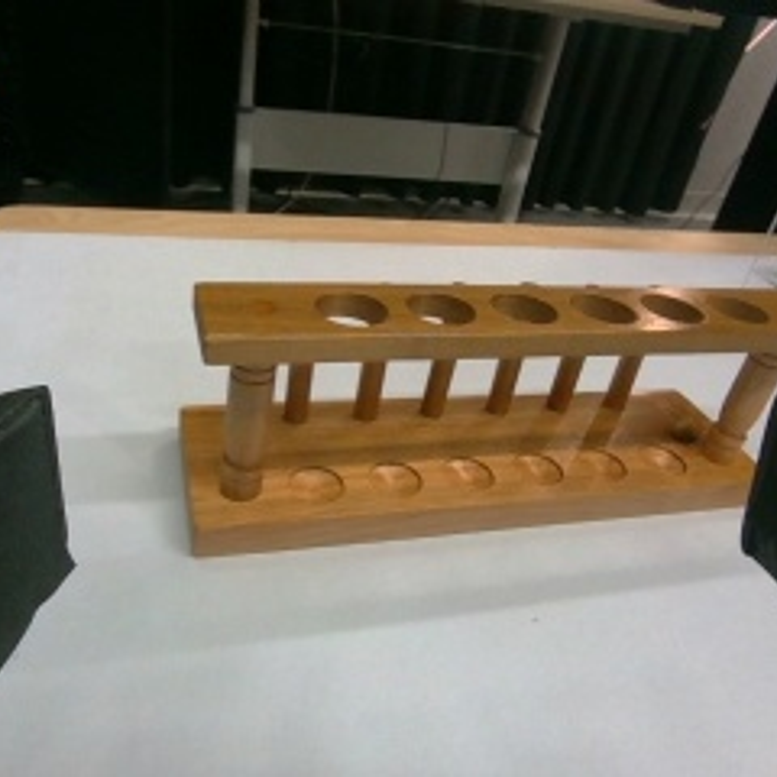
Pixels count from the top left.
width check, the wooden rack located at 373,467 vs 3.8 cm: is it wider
Yep.

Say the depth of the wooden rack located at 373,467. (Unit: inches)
10.4 in, roughly.

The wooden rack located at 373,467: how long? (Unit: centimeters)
My estimate is 23.0 cm.

